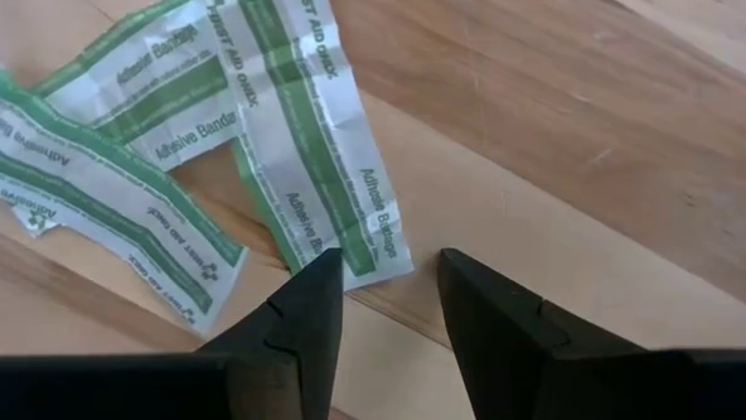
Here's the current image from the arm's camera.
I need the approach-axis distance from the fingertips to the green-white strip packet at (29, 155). 11 mm.
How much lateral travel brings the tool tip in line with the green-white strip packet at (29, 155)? Left 100 mm.
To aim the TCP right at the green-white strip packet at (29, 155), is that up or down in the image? Up.
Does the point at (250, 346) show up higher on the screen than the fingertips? No.
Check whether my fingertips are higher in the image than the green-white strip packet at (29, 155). No.
